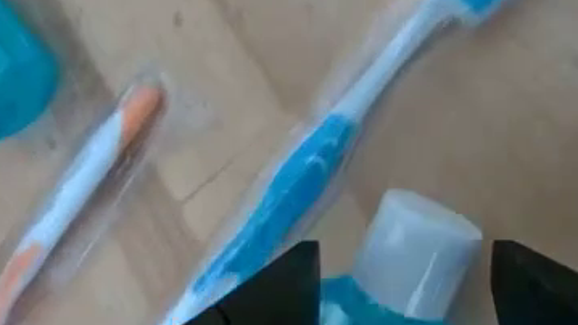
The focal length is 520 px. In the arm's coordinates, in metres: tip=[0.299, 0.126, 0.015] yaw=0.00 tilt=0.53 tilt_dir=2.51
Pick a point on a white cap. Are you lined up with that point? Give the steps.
White cap: at (400, 300)
Spot straight below the gripper: (406, 258)
Gap right in the picture ≈ -0.001 m
Gap up in the picture ≈ -0.009 m
Picture right, in the arm's axes = (cos(yaw), sin(yaw)) = (cos(0.00), sin(0.00)) = (1.000, 0.000)
Picture up, in the arm's axes = (-sin(yaw), cos(yaw)) = (0.000, 1.000)
Move = gap right * picture right + gap up * picture up = -0.001 * (1.000, 0.000) + (-0.009) * (0.000, 1.000) = (-0.001, -0.009) m
Target = tip + move = (0.299, 0.126) + (-0.001, -0.009) = (0.298, 0.117) m
Length of the move = sqrt((-0.001)^2 + (-0.009)^2) = 0.009 m
Lined up (within 0.02 m)? 0.009 < 0.02, so yes
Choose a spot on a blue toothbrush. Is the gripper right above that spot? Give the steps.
Blue toothbrush: at (353, 121)
Spot straight below the gripper: (406, 258)
Gap right in the picture ≈ -0.018 m
Gap up in the picture ≈ 0.030 m
Picture right, in the arm's axes = (cos(yaw), sin(yaw)) = (cos(0.00), sin(0.00)) = (1.000, 0.000)
Picture up, in the arm's axes = (-sin(yaw), cos(yaw)) = (0.000, 1.000)
Move = gap right * picture right + gap up * picture up = -0.018 * (1.000, 0.000) + 0.030 * (0.000, 1.000) = (-0.018, 0.030) m
Target = tip + move = (0.299, 0.126) + (-0.018, 0.030) = (0.281, 0.156) m
Length of the move = sqrt((-0.018)^2 + 0.030^2) = 0.035 m
Lined up (within 0.02 m)? 0.035 >= 0.02, so no
